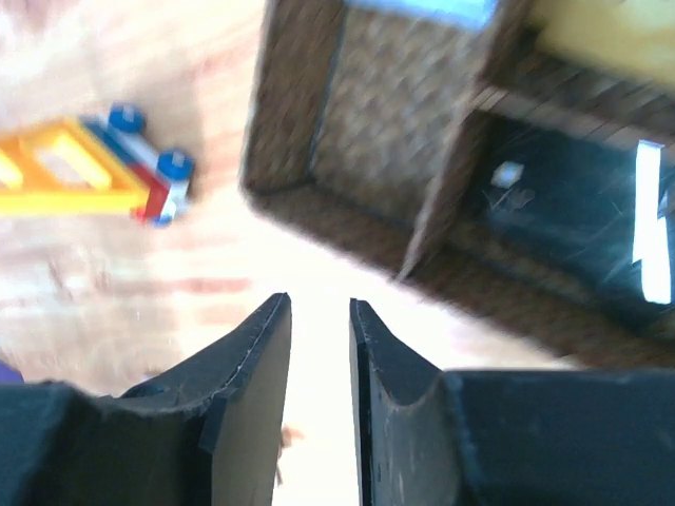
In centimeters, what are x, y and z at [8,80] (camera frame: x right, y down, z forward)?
(-34.2, -17.9, 46.3)

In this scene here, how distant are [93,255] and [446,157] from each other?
0.415m

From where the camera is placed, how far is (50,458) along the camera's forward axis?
0.108 feet

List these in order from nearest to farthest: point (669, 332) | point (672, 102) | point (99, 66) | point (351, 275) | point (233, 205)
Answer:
point (672, 102), point (669, 332), point (351, 275), point (233, 205), point (99, 66)

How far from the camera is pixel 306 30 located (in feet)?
0.819

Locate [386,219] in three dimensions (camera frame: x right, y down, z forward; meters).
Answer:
(0.032, -0.022, 0.299)

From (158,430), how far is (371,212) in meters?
0.266

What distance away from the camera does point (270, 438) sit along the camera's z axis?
112mm

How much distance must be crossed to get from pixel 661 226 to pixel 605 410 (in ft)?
0.796

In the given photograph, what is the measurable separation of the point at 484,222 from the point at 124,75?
0.321 m

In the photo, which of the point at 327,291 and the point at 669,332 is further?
the point at 327,291

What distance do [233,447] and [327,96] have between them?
261mm

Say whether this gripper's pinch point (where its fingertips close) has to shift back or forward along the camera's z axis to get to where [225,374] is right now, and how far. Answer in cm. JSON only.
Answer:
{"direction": "back", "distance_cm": 6.5}

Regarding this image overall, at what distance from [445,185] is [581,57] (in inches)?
3.88

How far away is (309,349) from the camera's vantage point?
14.46 inches

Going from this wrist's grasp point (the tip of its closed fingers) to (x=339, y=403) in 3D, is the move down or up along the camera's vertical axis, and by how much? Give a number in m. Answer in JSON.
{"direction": "down", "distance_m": 0.105}

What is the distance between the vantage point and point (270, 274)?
14.39 inches

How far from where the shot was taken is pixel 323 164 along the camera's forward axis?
1.024ft

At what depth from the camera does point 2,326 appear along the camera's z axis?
624mm

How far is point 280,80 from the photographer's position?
0.248m

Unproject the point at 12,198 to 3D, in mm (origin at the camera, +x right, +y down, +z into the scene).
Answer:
(-198, -33, 271)

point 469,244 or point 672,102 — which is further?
point 469,244

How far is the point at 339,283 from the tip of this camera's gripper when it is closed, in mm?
187

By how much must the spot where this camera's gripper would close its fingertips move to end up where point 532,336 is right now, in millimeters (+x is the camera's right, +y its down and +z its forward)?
(93, 20, 53)

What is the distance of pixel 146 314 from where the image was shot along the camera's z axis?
0.459m

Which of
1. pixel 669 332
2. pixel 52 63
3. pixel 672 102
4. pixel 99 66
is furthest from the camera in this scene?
pixel 52 63

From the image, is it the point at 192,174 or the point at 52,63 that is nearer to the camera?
the point at 192,174
